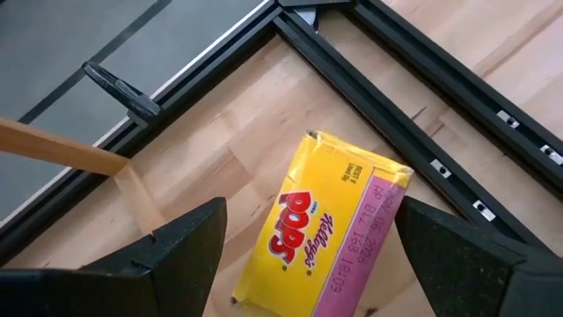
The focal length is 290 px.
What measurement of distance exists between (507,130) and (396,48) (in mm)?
99

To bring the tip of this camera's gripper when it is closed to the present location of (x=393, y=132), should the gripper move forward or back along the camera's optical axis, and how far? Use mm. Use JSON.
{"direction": "forward", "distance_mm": 99}

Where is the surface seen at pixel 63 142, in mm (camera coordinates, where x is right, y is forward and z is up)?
(-168, 213, 13)

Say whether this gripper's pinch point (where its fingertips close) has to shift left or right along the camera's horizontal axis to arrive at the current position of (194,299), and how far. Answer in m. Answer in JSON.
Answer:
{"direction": "left", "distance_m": 0.036}

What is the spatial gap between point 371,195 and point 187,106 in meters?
0.218

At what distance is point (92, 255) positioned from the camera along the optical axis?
0.263 meters

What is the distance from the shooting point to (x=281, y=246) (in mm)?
107

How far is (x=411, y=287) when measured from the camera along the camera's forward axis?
0.191 meters

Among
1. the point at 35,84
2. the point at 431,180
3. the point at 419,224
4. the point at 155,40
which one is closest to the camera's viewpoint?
the point at 419,224

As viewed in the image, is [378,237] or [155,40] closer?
[378,237]

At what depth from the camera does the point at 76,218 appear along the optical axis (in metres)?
0.277

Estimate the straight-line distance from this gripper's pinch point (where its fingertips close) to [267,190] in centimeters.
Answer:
12.9

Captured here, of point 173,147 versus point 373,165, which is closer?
point 373,165

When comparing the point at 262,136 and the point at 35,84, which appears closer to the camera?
the point at 262,136

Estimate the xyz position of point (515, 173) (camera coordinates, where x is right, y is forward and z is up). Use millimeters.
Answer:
(158, 195, -10)

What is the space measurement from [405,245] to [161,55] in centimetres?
143.1

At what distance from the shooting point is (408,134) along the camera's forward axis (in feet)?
0.674

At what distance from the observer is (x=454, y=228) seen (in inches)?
3.00

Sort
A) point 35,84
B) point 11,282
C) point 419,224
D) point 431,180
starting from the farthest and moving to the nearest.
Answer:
1. point 35,84
2. point 431,180
3. point 419,224
4. point 11,282

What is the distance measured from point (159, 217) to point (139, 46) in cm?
136.2

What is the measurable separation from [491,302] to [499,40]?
0.758 ft

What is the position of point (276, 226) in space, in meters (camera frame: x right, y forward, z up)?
(-0.004, 0.108, -0.026)

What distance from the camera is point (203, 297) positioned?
0.281 ft

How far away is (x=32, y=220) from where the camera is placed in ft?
0.883

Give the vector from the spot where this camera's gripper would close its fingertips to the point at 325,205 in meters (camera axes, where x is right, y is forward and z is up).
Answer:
(0.004, -0.004, 0.001)

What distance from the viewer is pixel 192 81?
10.21 inches

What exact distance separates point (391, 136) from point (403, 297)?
0.111m
